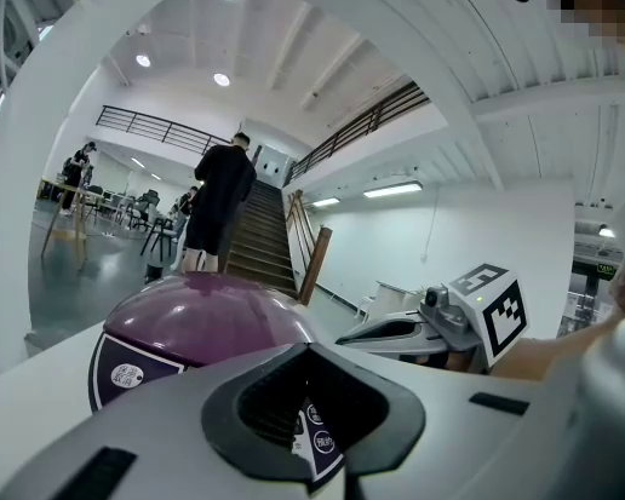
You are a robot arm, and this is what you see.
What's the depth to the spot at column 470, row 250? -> 2.00 m.
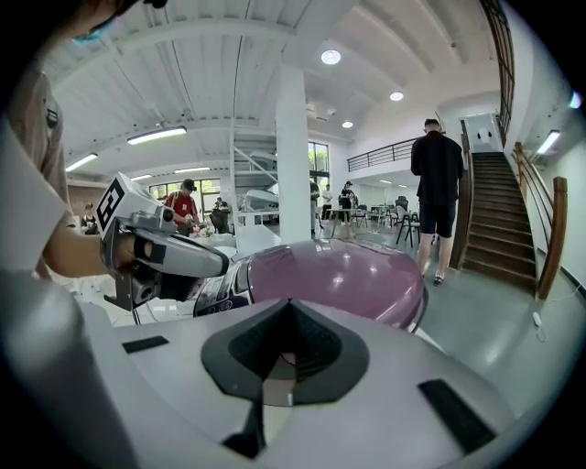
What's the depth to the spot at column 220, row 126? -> 2.13 m.
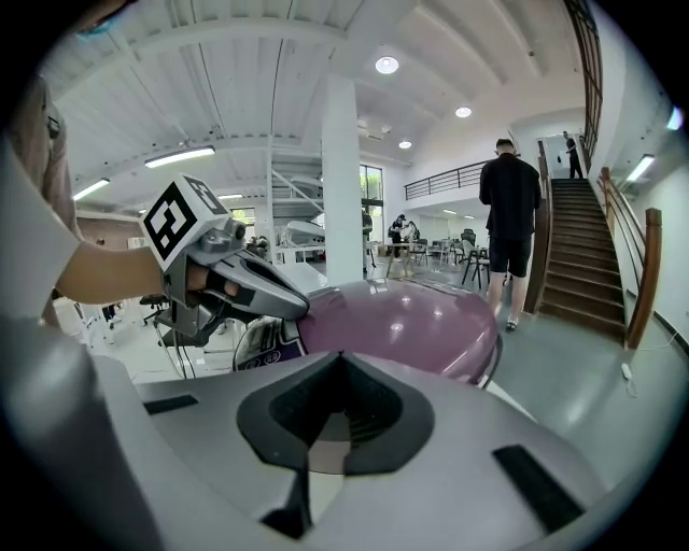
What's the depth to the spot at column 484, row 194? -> 1.08 m.
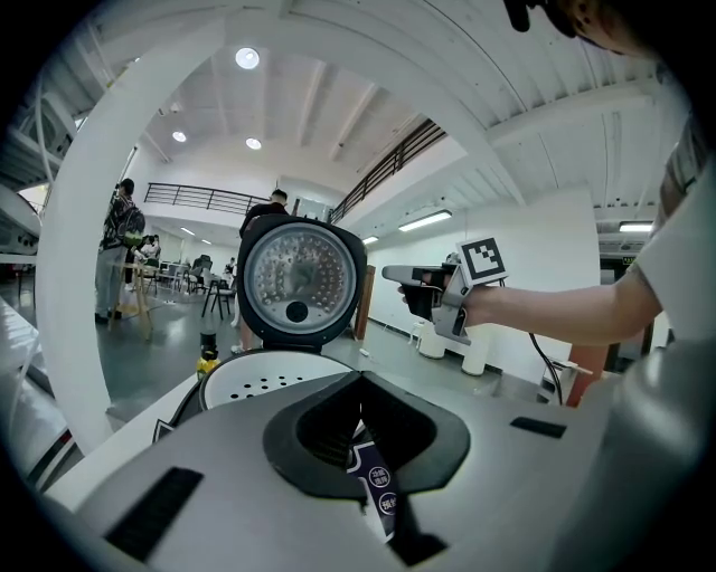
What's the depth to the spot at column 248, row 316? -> 0.30 m.
